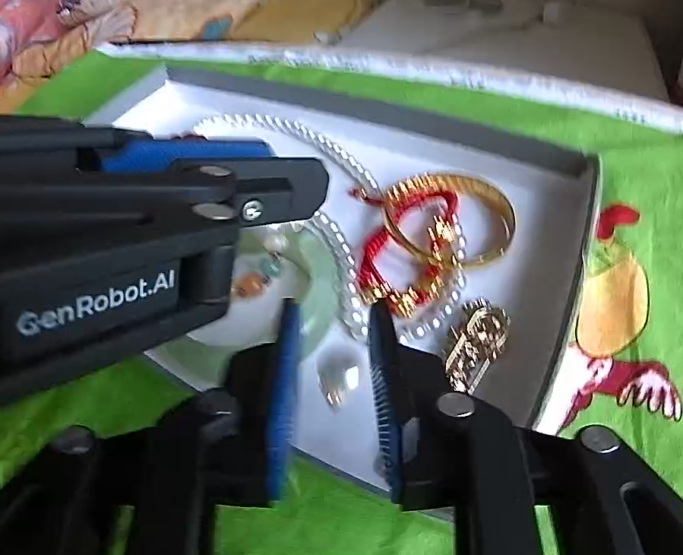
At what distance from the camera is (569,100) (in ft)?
0.888

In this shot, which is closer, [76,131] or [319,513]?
[76,131]

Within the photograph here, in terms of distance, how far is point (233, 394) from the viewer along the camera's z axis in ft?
0.286

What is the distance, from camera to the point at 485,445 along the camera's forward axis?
0.072 m

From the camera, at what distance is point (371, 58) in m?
0.327

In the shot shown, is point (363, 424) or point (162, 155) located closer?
point (162, 155)

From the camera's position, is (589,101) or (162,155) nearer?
(162,155)

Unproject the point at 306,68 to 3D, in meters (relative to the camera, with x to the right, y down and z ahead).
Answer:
(-0.026, -0.157, 0.328)

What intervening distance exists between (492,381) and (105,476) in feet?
0.440

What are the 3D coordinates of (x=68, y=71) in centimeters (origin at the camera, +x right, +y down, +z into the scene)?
(-28.0, -19.9, 38.3)

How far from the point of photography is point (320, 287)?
0.180m

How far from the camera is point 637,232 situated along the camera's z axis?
199 mm

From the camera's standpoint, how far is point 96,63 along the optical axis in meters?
0.394

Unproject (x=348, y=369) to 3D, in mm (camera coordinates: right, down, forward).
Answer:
(3, 35, 176)

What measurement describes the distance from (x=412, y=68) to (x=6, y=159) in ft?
0.933

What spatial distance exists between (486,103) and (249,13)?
0.706 meters

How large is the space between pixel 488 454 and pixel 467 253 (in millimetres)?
140

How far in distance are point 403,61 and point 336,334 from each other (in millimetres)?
231

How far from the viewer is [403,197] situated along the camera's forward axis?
217 millimetres

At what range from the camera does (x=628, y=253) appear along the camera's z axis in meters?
0.192

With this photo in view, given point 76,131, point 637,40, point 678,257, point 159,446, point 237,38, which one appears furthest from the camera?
point 237,38

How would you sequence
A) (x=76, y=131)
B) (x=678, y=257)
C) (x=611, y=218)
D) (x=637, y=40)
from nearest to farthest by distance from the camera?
(x=76, y=131) < (x=678, y=257) < (x=611, y=218) < (x=637, y=40)

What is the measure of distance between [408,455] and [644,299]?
0.157 metres
